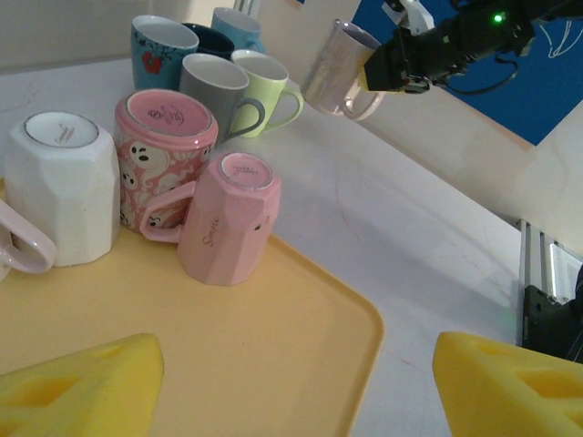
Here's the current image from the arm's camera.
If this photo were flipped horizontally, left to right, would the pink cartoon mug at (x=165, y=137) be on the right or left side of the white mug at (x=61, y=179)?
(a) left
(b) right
(a)

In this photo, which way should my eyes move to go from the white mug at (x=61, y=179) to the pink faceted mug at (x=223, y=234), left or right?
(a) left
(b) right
(b)

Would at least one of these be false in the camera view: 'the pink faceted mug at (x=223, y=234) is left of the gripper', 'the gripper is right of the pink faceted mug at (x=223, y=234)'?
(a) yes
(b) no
(b)

